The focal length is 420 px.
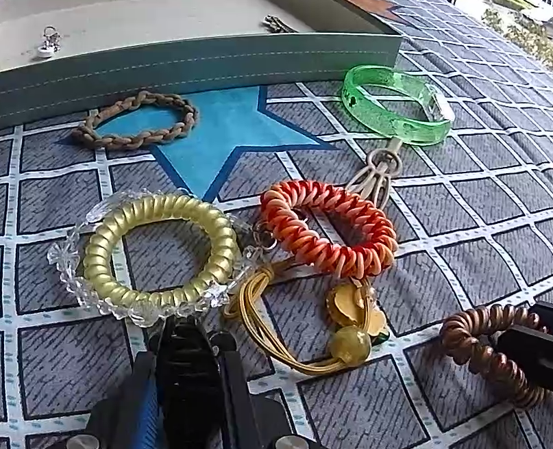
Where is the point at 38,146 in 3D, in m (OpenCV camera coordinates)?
(-0.117, -0.041, 0.185)

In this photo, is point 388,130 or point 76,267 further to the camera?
point 388,130

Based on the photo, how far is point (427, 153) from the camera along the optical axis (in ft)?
0.776

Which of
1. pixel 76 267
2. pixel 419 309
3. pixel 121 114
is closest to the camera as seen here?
pixel 76 267

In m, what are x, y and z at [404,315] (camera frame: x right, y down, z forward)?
(0.050, 0.033, 0.154)

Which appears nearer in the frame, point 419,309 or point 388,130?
point 419,309

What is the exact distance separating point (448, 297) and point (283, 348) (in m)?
0.078

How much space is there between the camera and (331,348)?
0.435ft

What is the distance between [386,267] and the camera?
0.512ft

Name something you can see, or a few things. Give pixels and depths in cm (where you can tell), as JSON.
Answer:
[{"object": "yellow bead tie", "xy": [350, 343]}, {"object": "orange coil tie", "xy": [326, 227]}, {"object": "green bangle", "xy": [398, 107]}, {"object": "braided brown bracelet", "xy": [138, 121]}, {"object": "gold coil tie", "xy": [162, 251]}, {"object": "grey tray", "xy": [186, 77], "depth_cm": 22.6}]

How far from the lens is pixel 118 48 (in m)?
0.194

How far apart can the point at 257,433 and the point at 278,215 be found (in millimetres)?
89

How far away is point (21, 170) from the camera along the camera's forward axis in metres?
0.171

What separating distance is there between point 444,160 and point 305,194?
109mm

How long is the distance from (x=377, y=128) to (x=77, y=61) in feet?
0.552

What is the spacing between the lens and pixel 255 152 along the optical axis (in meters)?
0.205

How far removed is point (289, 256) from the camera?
163 mm

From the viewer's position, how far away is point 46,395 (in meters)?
0.107
